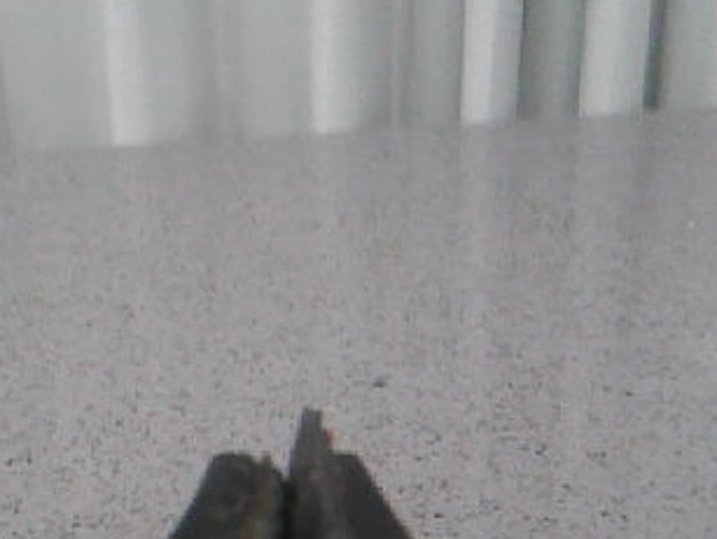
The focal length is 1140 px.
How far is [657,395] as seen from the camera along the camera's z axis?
18.03 inches

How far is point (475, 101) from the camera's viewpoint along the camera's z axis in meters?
0.793

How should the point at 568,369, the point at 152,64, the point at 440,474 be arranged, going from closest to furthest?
1. the point at 440,474
2. the point at 568,369
3. the point at 152,64

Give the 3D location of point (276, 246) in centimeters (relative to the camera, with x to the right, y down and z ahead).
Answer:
(-4.3, -1.2, 59.7)

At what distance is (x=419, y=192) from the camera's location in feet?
2.204

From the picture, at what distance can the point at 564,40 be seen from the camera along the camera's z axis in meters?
0.805

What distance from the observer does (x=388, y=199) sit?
0.660m

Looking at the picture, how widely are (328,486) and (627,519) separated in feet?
0.977

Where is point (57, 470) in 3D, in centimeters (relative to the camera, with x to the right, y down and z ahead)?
(-10.9, 7.3, 41.0)

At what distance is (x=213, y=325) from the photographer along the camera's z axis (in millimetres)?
514

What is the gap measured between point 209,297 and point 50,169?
0.224 meters

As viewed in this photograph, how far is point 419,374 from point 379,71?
357 millimetres

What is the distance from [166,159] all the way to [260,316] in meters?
0.239

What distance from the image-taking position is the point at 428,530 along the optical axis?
37.8 cm

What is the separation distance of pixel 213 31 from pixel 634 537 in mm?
494

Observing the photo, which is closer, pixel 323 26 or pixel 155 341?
pixel 155 341

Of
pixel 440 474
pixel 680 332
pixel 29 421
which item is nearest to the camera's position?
pixel 440 474

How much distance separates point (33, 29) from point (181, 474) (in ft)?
1.394

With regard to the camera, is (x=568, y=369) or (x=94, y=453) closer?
(x=94, y=453)

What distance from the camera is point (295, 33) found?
0.761m

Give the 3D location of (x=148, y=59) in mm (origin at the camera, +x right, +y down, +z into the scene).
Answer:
(-137, -137, 738)

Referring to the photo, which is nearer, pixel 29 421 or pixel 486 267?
pixel 29 421

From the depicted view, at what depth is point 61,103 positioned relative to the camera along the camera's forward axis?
753 mm
